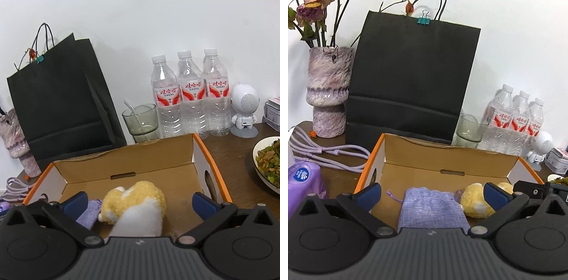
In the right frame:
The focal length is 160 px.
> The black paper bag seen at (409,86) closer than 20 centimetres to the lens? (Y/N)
N
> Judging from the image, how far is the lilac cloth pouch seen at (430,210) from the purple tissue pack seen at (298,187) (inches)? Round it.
Roughly 8 inches
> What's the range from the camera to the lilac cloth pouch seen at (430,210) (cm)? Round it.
Roughly 23 centimetres
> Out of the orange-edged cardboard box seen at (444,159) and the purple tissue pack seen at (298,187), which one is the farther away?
The orange-edged cardboard box
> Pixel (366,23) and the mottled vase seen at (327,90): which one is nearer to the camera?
Pixel (366,23)
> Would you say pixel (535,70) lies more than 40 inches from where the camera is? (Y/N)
N
